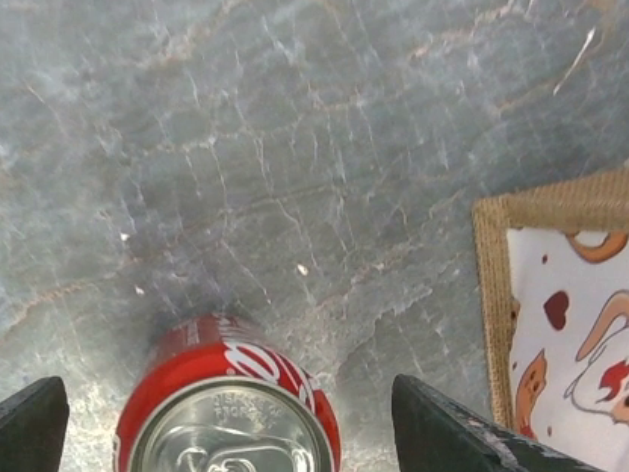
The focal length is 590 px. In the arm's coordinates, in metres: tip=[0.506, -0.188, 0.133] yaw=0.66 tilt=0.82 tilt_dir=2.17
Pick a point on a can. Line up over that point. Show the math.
Can: pixel (227, 468)
Going straight down, the gripper lands at: (225, 386)
Error right in the picture ≈ 0.001 m
Error up in the picture ≈ -0.021 m
Picture right, in the arm's axes = (cos(yaw), sin(yaw)) = (cos(0.66), sin(0.66)) = (0.790, 0.613)
Picture up, in the arm's axes = (-sin(yaw), cos(yaw)) = (-0.613, 0.790)
Move = error right × picture right + error up × picture up = 0.001 × (0.790, 0.613) + (-0.021) × (-0.613, 0.790) = (0.014, -0.016) m
Goal = tip + move = (0.506, -0.188) + (0.014, -0.016) = (0.520, -0.204) m
Distance to move = √(0.014² + (-0.016)²) = 0.021 m
Lined up to begin with (within 0.02 m)? 0.021 ≥ 0.02, so no
